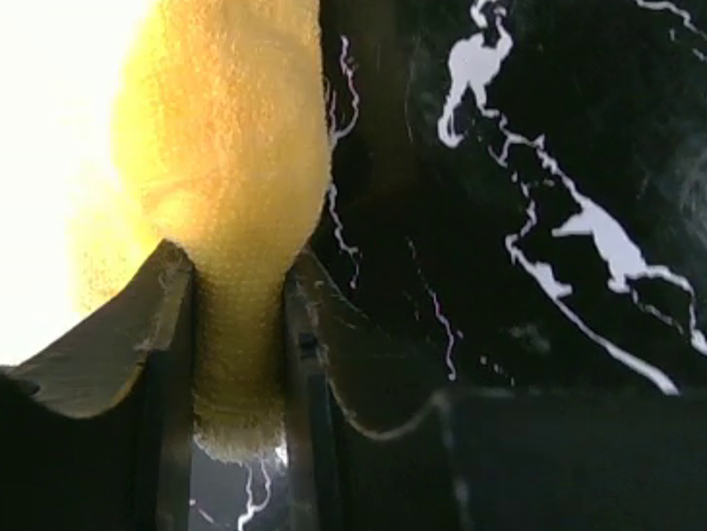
> lateral delta fingertips to the yellow towel near (212, 78)
I need it in mm. A rough figure will do. Reply in plain English.
The left/right gap between the gripper fingers and the yellow towel near (212, 78) measures 4 mm to the left.
